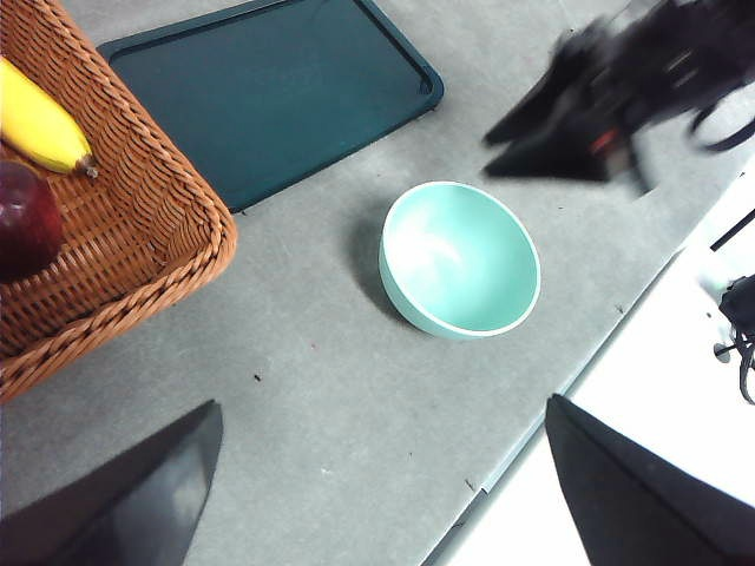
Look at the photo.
> Measuring distance in pixels from the image's bottom edge, which of the plum @ (23, 219) or the yellow banana @ (43, 125) is closer?
the plum
> Scanning the photo from top to bottom, do you reach the plum @ (23, 219) before the yellow banana @ (43, 125)?
no
> Of two statements, 'the yellow banana @ (43, 125) is left of the centre' and 'the yellow banana @ (43, 125) is right of the centre', which is false, the second or the first?
the second
> Suppose the robot wants the plum @ (23, 219) to leave its view as fast as possible. Should it rotate the camera left or right?
right
